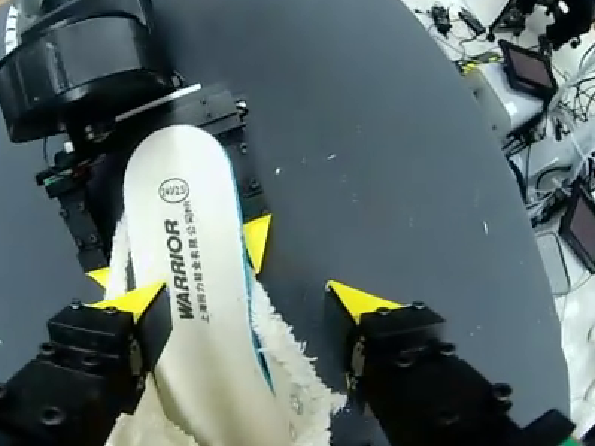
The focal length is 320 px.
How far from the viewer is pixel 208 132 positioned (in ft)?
0.483

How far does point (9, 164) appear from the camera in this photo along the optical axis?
0.636ft

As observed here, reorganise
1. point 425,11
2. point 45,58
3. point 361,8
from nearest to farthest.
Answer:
point 45,58 → point 361,8 → point 425,11

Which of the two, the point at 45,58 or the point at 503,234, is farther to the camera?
the point at 503,234

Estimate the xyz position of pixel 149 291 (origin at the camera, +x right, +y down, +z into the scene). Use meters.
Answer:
(-0.052, 0.027, 0.105)

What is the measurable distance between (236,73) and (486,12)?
6.351 ft

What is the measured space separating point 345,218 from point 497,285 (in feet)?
0.453

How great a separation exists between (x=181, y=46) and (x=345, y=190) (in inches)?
7.18

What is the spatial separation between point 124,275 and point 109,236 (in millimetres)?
41

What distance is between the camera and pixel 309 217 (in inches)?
8.18

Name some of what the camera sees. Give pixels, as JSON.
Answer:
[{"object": "white insole", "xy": [179, 300]}]

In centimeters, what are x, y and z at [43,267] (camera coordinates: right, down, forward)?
(-19.0, 4.4, 18.4)

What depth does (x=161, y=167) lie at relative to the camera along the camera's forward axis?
13.9cm

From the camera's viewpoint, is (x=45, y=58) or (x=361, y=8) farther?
(x=361, y=8)

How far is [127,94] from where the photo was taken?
0.326 feet

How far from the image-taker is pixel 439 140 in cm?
22.6

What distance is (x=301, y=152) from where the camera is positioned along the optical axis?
215 mm

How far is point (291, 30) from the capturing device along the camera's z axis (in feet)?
0.774
